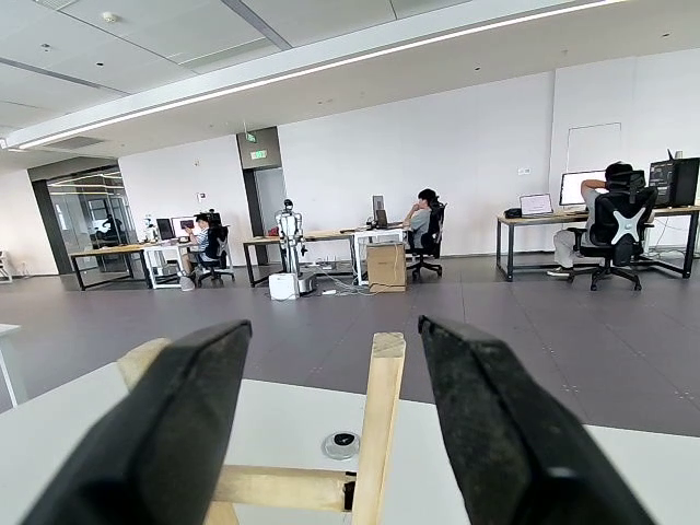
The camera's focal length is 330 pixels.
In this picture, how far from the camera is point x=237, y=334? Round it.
9 centimetres.
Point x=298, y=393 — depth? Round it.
49 centimetres.
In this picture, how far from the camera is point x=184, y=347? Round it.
7 centimetres.
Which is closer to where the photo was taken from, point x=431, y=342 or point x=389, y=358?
Point x=431, y=342.
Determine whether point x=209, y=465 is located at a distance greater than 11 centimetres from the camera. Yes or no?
No.
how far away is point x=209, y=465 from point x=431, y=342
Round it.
6 centimetres.
